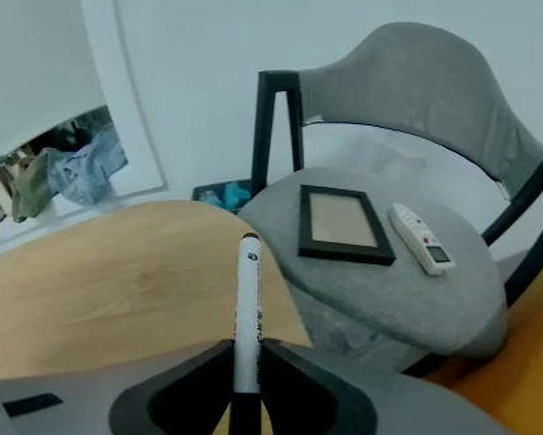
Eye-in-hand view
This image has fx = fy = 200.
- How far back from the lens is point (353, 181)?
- 38.0 cm
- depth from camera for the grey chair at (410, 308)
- 18.5 cm
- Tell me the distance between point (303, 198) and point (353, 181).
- 13.5 cm
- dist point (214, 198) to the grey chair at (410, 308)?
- 61.8 cm
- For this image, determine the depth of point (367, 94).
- 42.6 cm
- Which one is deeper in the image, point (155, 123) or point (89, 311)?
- Point (155, 123)
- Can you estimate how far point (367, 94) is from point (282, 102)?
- 31.6 cm
